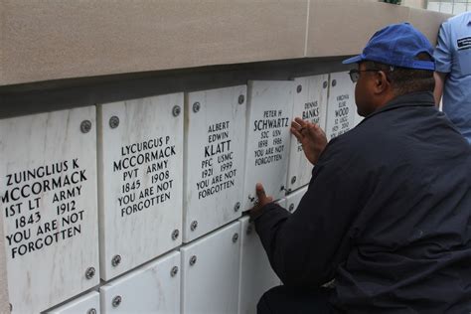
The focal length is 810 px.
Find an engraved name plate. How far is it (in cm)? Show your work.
Position in the image: (140, 181)
Endpoints: (130, 268), (148, 97)
Apparent span = √((148 - 130)² + (268 - 97)²) = 172 px
Physical span ≈ 40.1 cm
Depth = focal length · physical span / apparent span = 810 · 40.1 / 172 = 188.8 cm
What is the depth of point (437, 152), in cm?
204.2
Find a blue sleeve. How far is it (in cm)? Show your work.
Position in the image: (443, 50)
Endpoints: (442, 72), (445, 22)
Apparent span = √((445 - 442)² + (72 - 22)²) = 50 px
Physical span ≈ 19.9 cm
Depth = focal length · physical span / apparent span = 810 · 19.9 / 50 = 322.4 cm
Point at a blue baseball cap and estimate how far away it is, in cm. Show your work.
Position in the image: (396, 48)
Endpoints: (342, 62), (432, 48)
Apparent span = √((432 - 342)² + (62 - 48)²) = 91 px
Physical span ≈ 24.5 cm
Depth = focal length · physical span / apparent span = 810 · 24.5 / 91 = 218.1 cm
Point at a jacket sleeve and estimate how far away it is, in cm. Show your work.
Position in the image: (312, 228)
Endpoints: (281, 279), (347, 169)
Apparent span = √((347 - 281)² + (279 - 169)²) = 128 px
Physical span ≈ 32.8 cm
Depth = focal length · physical span / apparent span = 810 · 32.8 / 128 = 207.6 cm
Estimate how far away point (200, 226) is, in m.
2.105
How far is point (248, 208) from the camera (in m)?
2.285
